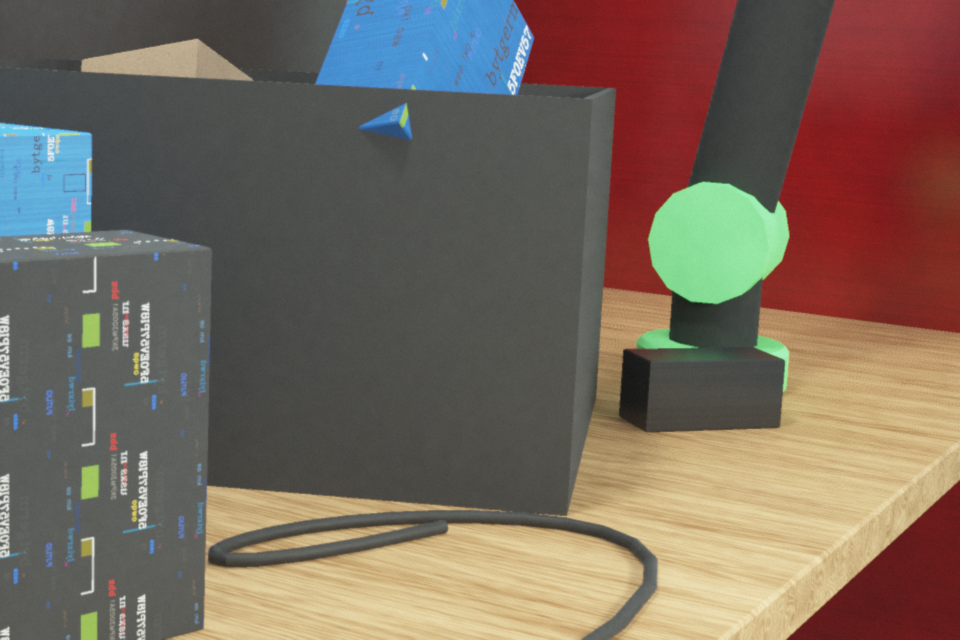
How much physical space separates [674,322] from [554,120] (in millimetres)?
394

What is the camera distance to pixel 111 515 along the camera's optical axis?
0.607 meters

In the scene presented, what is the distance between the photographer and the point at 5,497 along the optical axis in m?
0.573

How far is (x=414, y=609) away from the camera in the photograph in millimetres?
683

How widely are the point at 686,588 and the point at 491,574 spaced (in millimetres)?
91

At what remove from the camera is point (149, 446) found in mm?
614

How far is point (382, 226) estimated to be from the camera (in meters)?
0.819

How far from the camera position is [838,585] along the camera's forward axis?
0.819 meters

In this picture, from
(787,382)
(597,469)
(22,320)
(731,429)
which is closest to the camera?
(22,320)

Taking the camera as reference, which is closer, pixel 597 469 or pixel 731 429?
pixel 597 469

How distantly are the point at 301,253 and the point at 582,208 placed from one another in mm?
150

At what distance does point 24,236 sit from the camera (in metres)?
0.625

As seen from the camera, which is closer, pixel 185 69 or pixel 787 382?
pixel 185 69

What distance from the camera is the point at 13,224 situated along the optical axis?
2.260ft

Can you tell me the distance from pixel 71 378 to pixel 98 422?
22mm

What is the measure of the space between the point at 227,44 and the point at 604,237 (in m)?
0.692

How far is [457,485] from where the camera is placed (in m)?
0.837

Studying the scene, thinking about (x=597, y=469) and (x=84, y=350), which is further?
(x=597, y=469)

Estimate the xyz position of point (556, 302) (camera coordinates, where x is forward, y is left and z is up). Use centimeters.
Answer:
(81.4, -4.0, 0.9)

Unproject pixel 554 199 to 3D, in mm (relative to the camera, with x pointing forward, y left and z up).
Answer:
(806, -38, 62)

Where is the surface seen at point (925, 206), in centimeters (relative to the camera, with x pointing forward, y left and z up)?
(148.3, -42.2, 10.8)

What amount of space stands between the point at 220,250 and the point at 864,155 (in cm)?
85.2

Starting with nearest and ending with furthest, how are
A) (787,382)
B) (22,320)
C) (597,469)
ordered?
(22,320) → (597,469) → (787,382)
